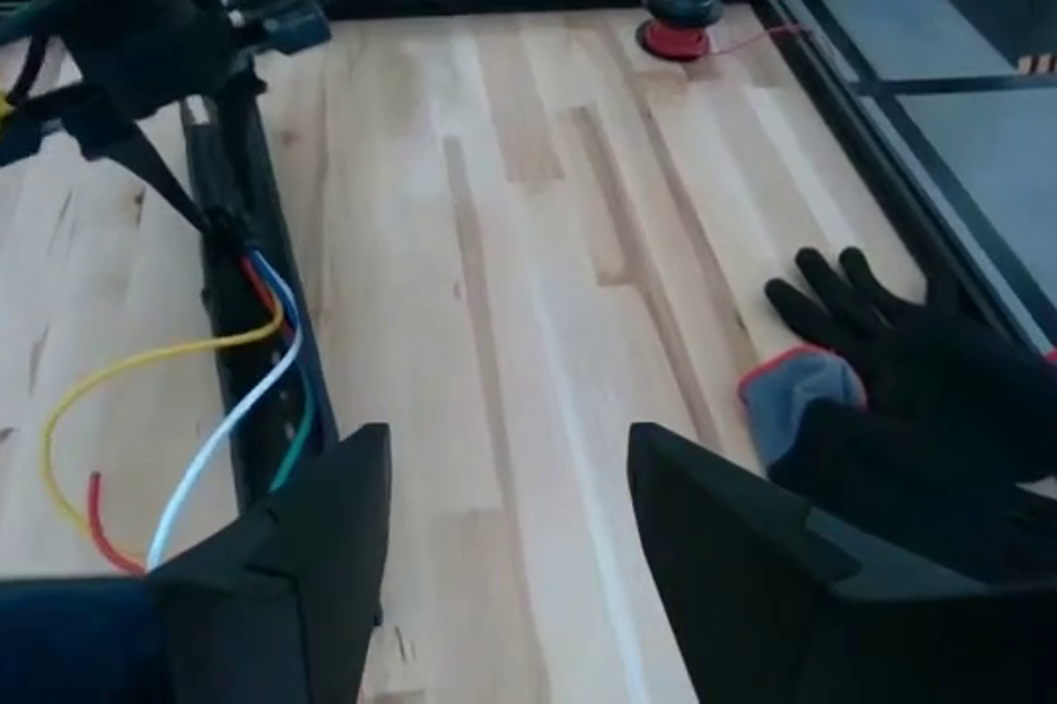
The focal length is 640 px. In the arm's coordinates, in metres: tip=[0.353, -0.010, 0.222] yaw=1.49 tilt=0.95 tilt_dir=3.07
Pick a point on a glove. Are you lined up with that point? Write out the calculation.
Glove: at (938, 399)
Spot straight below the gripper: (491, 655)
Offset right in the picture ≈ 0.255 m
Offset up in the picture ≈ 0.128 m
Picture right, in the arm's axes = (cos(yaw), sin(yaw)) = (cos(1.49), sin(1.49)) = (0.081, 0.997)
Picture up, in the arm's axes = (-sin(yaw), cos(yaw)) = (-0.997, 0.081)
Move = offset right × picture right + offset up × picture up = 0.255 × (0.081, 0.997) + 0.128 × (-0.997, 0.081) = (-0.107, 0.265) m
Goal = tip + move = (0.353, -0.010) + (-0.107, 0.265) = (0.246, 0.255) m
Distance to move = √((-0.107)² + 0.265²) = 0.286 m
Lined up (within 0.02 m)? 0.286 ≥ 0.02, so no
